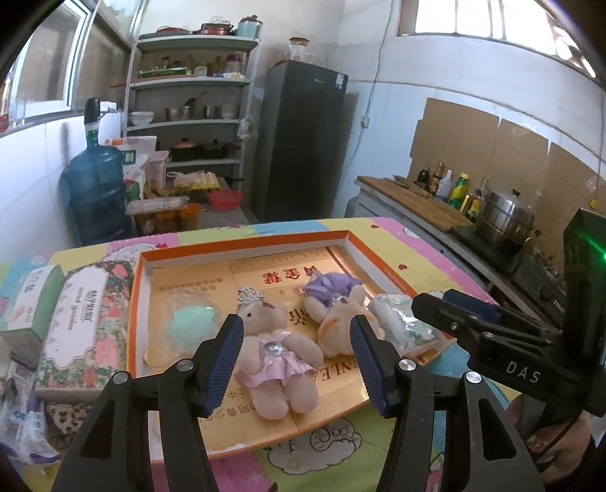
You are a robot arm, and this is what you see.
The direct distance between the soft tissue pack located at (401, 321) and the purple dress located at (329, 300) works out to 7.8 centimetres.
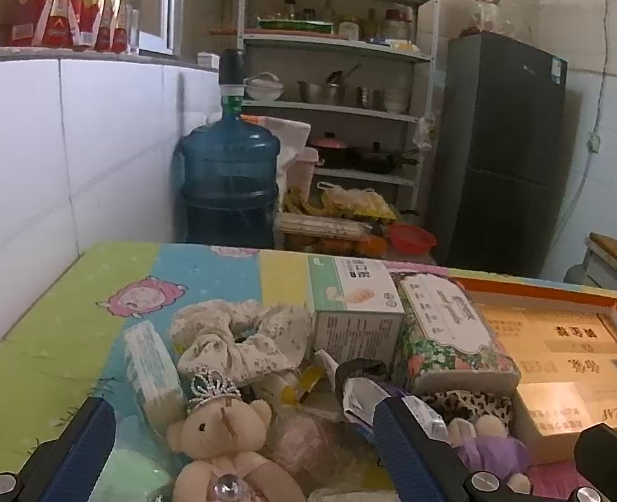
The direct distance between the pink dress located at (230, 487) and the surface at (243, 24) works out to 197.4 centimetres.
